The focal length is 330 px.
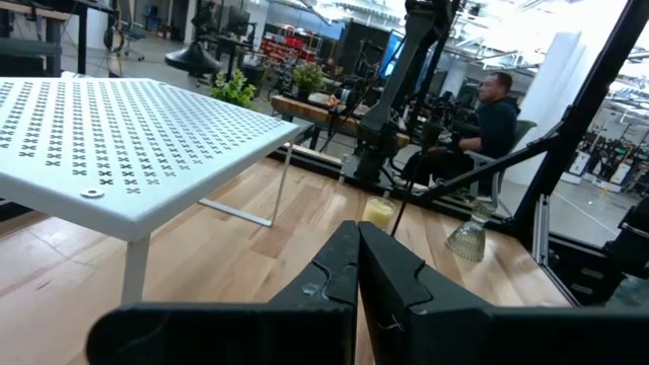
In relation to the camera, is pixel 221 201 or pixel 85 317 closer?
pixel 85 317

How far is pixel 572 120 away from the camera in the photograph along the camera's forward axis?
0.68 meters

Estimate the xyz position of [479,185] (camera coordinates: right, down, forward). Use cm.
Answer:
(37.8, -0.1, 81.2)

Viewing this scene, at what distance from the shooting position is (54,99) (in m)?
0.29

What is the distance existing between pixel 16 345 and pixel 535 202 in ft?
2.85

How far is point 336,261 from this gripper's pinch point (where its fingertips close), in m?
0.04

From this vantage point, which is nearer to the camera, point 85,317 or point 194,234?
point 85,317

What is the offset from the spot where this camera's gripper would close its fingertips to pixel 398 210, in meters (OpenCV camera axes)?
(0.147, 0.036, 0.617)

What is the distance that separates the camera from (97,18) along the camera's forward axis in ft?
9.92

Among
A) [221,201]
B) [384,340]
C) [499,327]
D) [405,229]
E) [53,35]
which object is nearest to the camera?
[499,327]

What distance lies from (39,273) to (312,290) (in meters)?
0.36

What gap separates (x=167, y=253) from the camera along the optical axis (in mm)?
374

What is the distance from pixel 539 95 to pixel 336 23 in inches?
88.81

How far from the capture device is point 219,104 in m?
0.43

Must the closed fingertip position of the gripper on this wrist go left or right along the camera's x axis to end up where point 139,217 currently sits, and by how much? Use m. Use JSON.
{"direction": "left", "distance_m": 0.103}

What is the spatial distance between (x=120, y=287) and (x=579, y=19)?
433.6 cm

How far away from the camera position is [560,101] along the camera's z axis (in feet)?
10.67

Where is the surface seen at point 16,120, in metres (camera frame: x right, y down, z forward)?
(-0.217, -0.046, 0.227)

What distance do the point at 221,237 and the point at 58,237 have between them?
173mm

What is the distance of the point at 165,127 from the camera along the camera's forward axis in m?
0.30

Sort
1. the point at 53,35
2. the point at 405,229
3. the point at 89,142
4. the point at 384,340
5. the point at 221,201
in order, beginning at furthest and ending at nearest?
the point at 53,35
the point at 405,229
the point at 221,201
the point at 89,142
the point at 384,340

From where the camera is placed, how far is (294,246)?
1.478 ft

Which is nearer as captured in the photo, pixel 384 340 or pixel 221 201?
pixel 384 340

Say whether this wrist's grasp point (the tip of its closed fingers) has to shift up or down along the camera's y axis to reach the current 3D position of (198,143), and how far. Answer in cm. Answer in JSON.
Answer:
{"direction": "up", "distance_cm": 5.5}

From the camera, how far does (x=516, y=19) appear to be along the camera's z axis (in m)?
3.45

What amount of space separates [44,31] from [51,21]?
0.09 m

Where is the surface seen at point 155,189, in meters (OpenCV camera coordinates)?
(-0.099, 0.002, 0.188)
